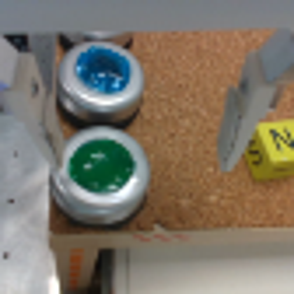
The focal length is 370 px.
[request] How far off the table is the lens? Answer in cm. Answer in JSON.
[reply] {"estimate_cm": 26.2}
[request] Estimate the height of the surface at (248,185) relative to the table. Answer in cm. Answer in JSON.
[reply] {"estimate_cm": 0.0}
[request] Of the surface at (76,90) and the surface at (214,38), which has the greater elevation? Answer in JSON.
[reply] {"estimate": "surface at (76,90)"}
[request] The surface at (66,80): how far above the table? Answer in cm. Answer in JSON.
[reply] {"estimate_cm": 4.0}
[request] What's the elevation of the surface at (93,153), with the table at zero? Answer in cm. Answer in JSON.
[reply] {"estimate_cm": 4.2}
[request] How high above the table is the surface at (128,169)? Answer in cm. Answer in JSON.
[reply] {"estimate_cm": 4.0}
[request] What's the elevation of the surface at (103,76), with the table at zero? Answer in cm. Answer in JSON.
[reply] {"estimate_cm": 4.4}
